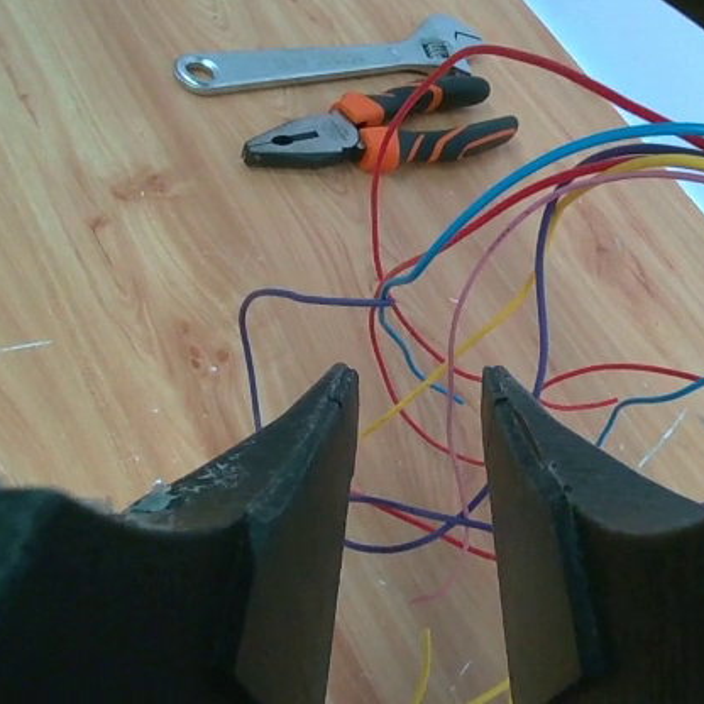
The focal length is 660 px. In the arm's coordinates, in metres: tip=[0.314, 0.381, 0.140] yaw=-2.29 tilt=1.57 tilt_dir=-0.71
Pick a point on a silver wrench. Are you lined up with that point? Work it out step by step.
Silver wrench: at (203, 73)
Where the gripper would land if it went straight down: (394, 380)
Gap right in the image ≈ -0.073 m
Gap up in the image ≈ 0.241 m
Image right, in the arm's axes = (cos(yaw), sin(yaw)) = (cos(-2.29), sin(-2.29)) = (-0.659, -0.752)
Image up, in the arm's axes = (-sin(yaw), cos(yaw)) = (0.752, -0.659)
Move = gap right * image right + gap up * image up = -0.073 * (-0.659, -0.752) + 0.241 * (0.752, -0.659) = (0.229, -0.104) m
Target = tip + move = (0.314, 0.381) + (0.229, -0.104) = (0.543, 0.277) m
Length of the move = sqrt(0.229^2 + (-0.104)^2) = 0.252 m
Lined up (within 0.02 m)? 0.252 >= 0.02, so no
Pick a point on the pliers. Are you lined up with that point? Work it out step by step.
Pliers: at (344, 136)
Where the gripper would land if it went straight down: (394, 380)
Gap right in the image ≈ 0.007 m (measured parallel to the ground, though from here the point appears left of the landing spot)
Gap up in the image ≈ 0.217 m
Image right, in the arm's axes = (cos(yaw), sin(yaw)) = (cos(-2.29), sin(-2.29)) = (-0.659, -0.752)
Image up, in the arm's axes = (-sin(yaw), cos(yaw)) = (0.752, -0.659)
Move = gap right * image right + gap up * image up = 0.007 * (-0.659, -0.752) + 0.217 * (0.752, -0.659) = (0.159, -0.148) m
Target = tip + move = (0.314, 0.381) + (0.159, -0.148) = (0.473, 0.233) m
Length of the move = sqrt(0.159^2 + (-0.148)^2) = 0.217 m
Lined up (within 0.02 m)? 0.217 >= 0.02, so no
